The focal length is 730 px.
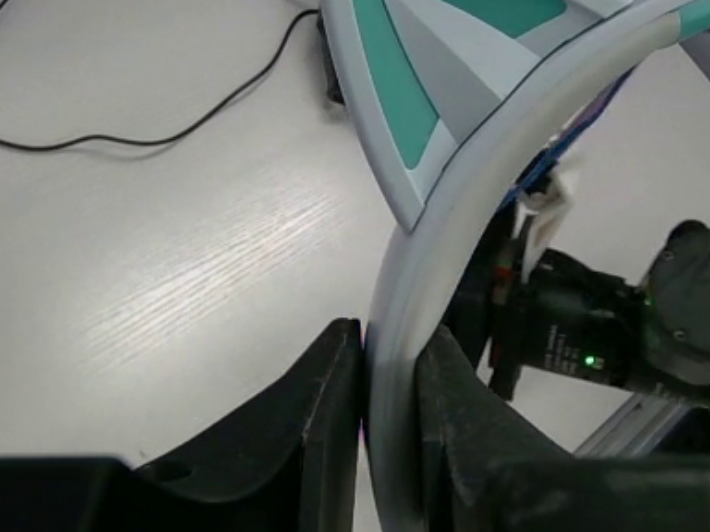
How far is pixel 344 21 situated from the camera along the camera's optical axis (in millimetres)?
114

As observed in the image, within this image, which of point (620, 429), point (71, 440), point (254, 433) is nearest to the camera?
point (254, 433)

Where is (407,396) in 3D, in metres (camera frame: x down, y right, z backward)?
(0.022, 0.009, -0.124)

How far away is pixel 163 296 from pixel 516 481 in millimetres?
515

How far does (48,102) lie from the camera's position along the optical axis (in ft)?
1.829

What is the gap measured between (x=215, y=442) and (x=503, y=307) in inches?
11.37

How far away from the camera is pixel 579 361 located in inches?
14.63

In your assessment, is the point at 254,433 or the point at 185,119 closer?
the point at 254,433

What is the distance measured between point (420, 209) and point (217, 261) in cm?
44.4

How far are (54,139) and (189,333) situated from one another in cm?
17.7

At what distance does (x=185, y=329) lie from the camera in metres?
0.524

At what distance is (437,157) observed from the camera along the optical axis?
0.386 ft

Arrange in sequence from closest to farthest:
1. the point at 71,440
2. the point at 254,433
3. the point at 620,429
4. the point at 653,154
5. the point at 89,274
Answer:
the point at 254,433 < the point at 71,440 < the point at 89,274 < the point at 620,429 < the point at 653,154

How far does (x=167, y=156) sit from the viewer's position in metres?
0.566

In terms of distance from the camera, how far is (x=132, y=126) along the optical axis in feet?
1.862

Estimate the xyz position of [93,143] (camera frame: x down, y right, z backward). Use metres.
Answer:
(-0.092, -0.194, -0.555)

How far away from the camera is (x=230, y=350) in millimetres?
526

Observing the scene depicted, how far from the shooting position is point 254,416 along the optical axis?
9.5 centimetres

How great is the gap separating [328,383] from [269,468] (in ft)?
0.104

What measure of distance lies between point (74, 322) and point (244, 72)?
24.4 centimetres

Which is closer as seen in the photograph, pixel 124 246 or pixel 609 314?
pixel 609 314

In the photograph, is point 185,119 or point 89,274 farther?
point 185,119

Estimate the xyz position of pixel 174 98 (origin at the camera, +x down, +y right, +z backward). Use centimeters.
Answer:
(-13.3, -14.2, -58.5)
